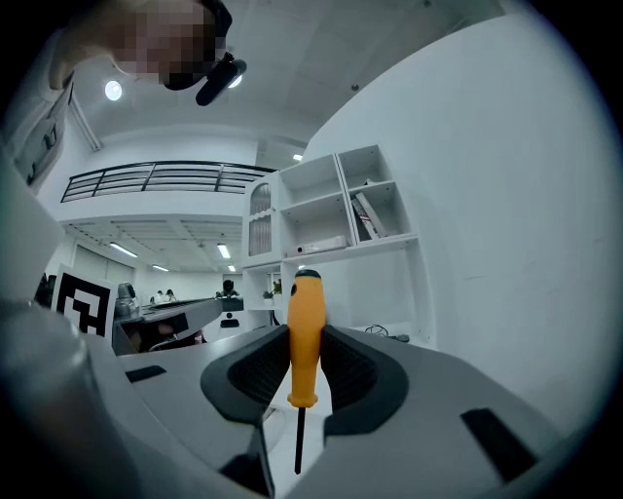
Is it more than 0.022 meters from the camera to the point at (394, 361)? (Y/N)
Y

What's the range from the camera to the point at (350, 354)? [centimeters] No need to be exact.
About 7 centimeters

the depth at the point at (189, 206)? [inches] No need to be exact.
About 73 inches

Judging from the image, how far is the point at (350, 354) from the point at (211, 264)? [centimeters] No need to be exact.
About 570 centimeters

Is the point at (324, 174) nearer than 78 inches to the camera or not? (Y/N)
Y

